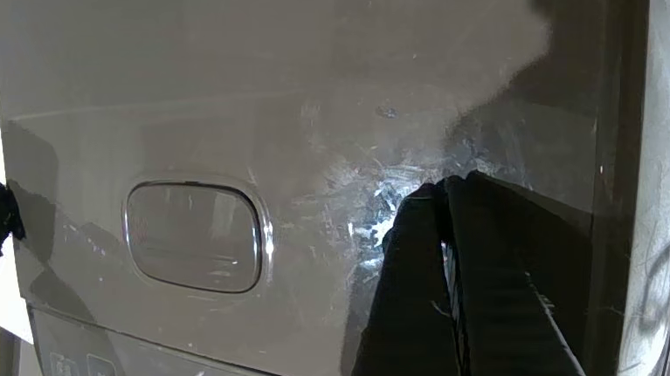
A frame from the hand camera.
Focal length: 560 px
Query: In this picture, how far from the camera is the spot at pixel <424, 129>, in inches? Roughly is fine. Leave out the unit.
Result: 5
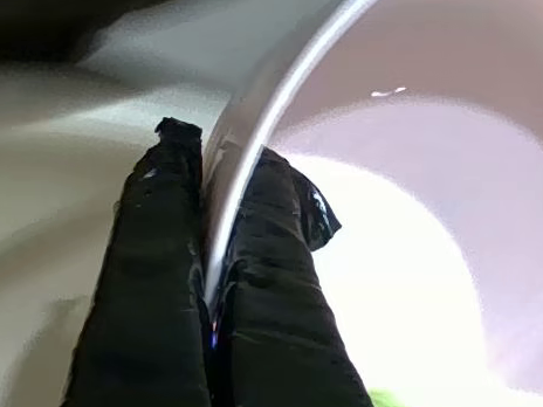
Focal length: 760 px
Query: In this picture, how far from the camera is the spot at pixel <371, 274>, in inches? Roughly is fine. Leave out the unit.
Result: 7
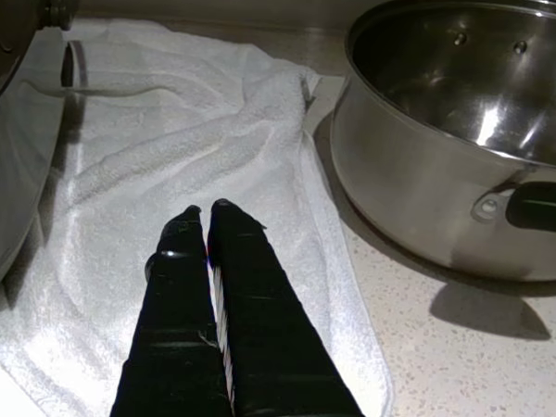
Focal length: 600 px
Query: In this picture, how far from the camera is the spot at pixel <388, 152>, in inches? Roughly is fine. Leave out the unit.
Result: 16
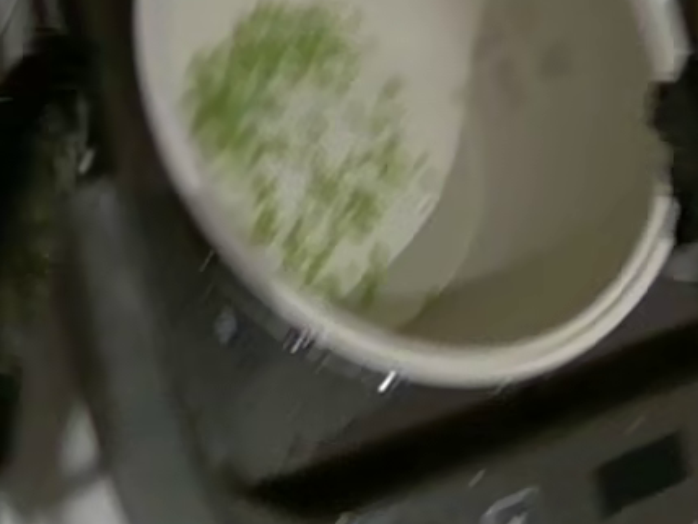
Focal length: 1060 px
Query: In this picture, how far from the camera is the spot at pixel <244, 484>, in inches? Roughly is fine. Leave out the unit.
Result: 13
